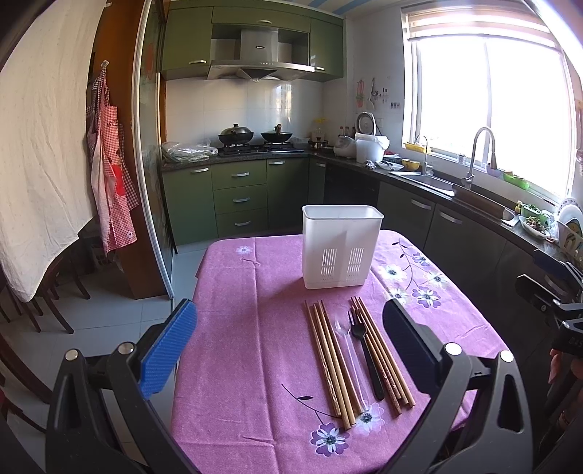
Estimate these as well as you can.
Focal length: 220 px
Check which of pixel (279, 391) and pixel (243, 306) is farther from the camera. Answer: pixel (243, 306)
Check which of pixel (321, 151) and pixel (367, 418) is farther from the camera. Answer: pixel (321, 151)
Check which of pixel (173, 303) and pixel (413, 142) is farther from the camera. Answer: pixel (413, 142)
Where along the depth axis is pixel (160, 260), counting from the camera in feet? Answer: 4.0
